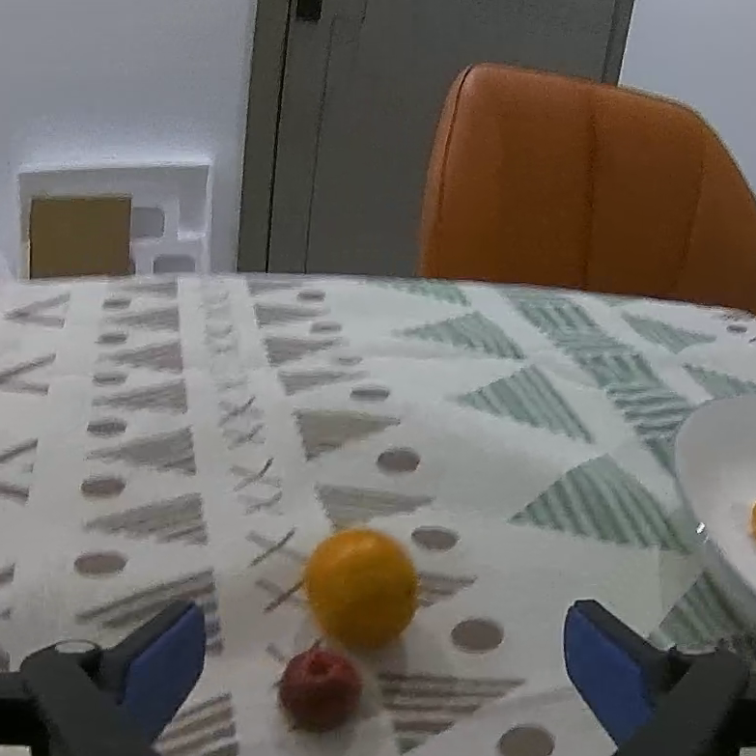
Operator: Can you tell me whether the patterned counter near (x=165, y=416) or the small red fruit is closer to the camera?
Robot: the small red fruit
Operator: Straight-line distance, the orange near (x=360, y=587) to the small red fruit near (x=320, y=688)?
Robot: Best guess: 3.4 centimeters.
Operator: width of the small red fruit?
Robot: About 2.5 centimeters across.
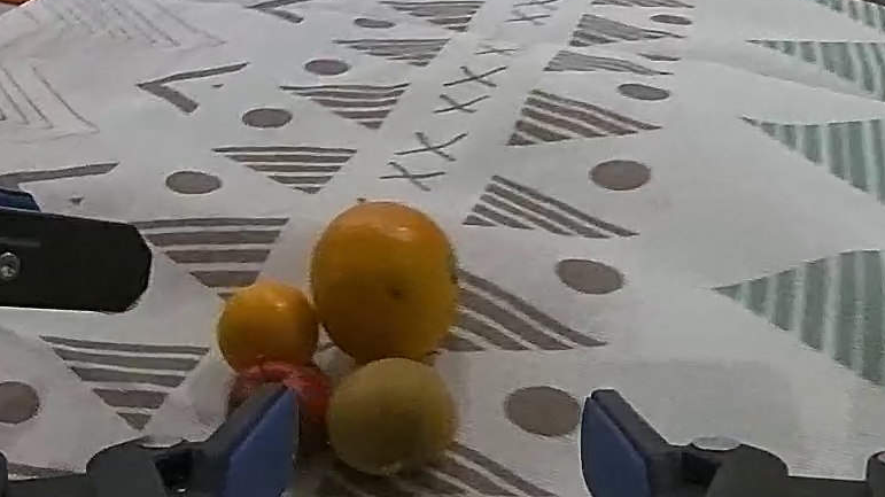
Operator: Can you tell me whether the greenish-yellow round fruit or the counter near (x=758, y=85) is closer to the camera?
Robot: the greenish-yellow round fruit
Operator: Straight-line distance, the counter to the greenish-yellow round fruit near (x=390, y=414)?
Robot: Best guess: 21.6 centimeters.
Operator: width of the greenish-yellow round fruit?
Robot: About 2.8 centimeters across.
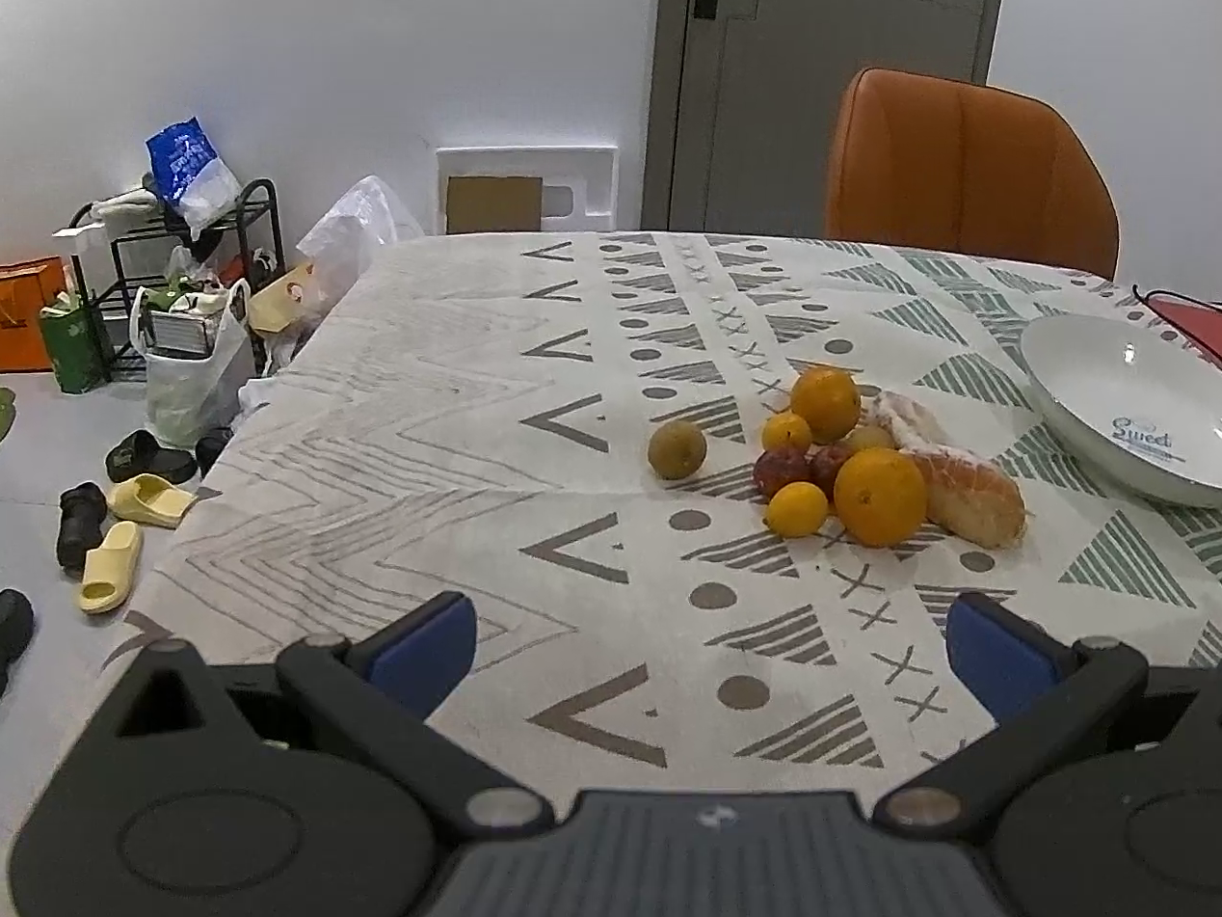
Operator: Can you tell me whether the orange chair or the white bowl is closer to the camera?
Robot: the white bowl
Operator: Straight-line distance, the orange chair near (x=969, y=171) to the patterned tablecloth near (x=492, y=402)?
Robot: Best guess: 79.5 centimeters.
